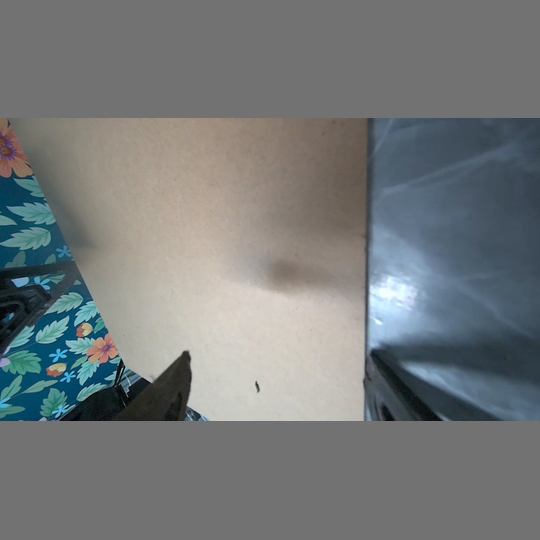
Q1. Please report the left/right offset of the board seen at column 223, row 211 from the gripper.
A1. Something like 0.024 meters to the left.

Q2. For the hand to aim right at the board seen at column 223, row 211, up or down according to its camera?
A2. Nudge it up.

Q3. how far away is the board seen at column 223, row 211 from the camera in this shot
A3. The board seen at column 223, row 211 sits about 0.100 meters away.

